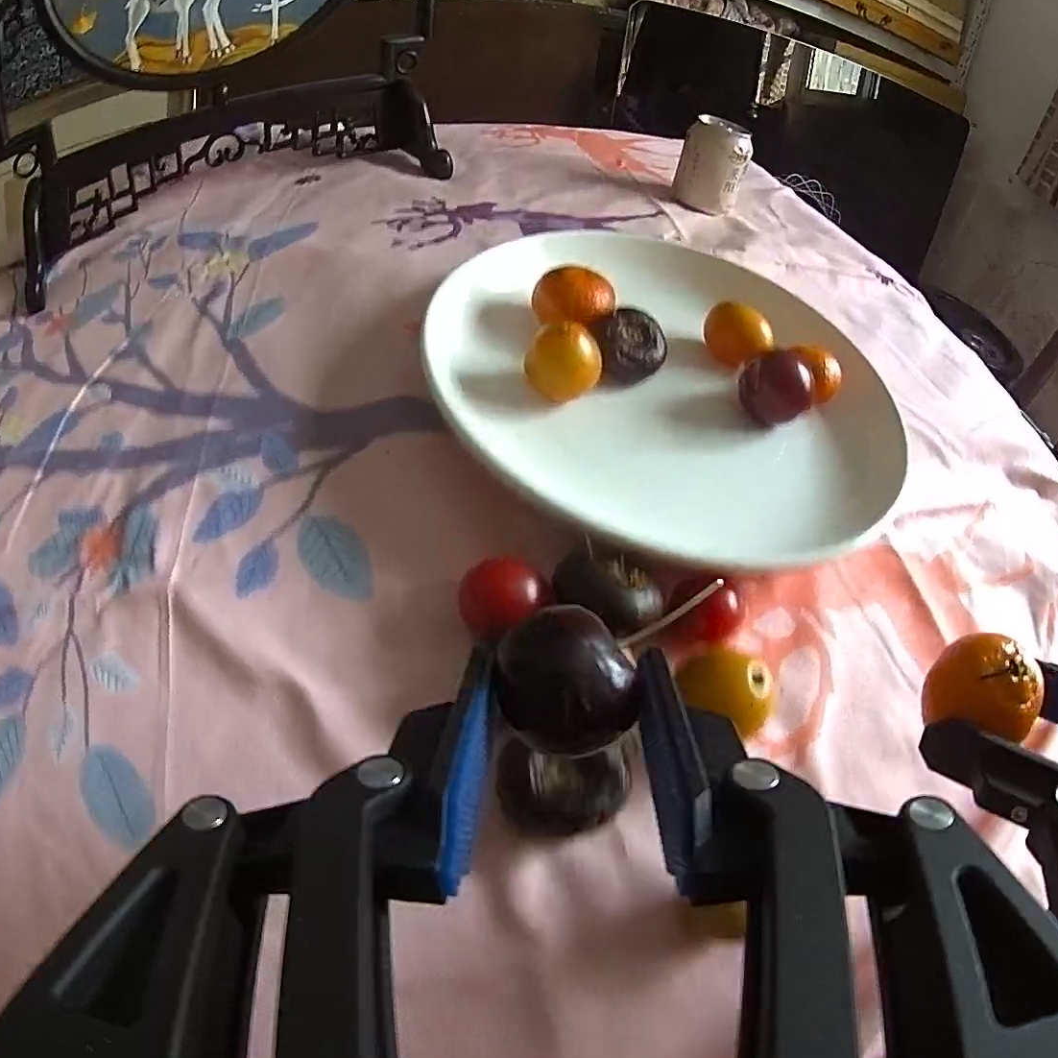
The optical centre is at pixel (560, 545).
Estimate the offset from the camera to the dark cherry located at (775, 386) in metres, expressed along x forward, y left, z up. [0.275, -0.104, 0.062]
